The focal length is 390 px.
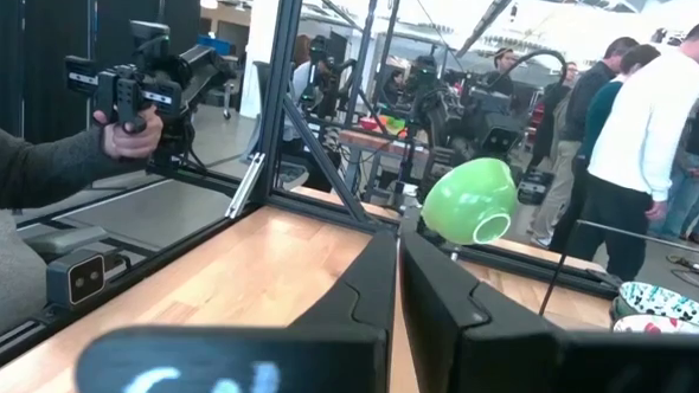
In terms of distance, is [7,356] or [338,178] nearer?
[7,356]

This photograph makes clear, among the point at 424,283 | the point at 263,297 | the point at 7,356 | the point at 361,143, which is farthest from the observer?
the point at 361,143

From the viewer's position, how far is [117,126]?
534mm

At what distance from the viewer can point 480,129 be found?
594 mm

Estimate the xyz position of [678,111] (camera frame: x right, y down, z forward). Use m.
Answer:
(1.410, -0.363, 1.623)

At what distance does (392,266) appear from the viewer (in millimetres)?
82

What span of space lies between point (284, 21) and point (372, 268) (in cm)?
76.1

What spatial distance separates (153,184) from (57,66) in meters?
0.97

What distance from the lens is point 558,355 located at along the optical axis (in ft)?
0.12

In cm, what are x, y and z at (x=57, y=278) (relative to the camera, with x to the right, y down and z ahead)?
(-28.8, 8.1, 38.4)

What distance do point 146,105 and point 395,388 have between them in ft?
1.57

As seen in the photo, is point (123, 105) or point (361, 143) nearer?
point (123, 105)

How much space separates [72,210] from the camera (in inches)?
90.25

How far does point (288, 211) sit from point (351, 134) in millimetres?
1229

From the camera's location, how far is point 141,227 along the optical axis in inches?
87.84

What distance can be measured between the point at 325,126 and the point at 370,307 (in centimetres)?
203.3

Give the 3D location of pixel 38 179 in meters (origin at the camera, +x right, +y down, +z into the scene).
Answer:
(-0.436, -0.024, 0.545)

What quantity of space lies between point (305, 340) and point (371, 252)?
5.6 cm

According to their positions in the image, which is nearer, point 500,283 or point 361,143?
point 500,283

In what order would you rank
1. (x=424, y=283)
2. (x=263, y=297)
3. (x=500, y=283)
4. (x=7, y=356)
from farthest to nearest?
(x=500, y=283) > (x=263, y=297) > (x=7, y=356) > (x=424, y=283)

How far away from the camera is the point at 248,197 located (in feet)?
2.50

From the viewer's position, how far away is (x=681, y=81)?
1.59m

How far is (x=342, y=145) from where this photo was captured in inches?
79.08
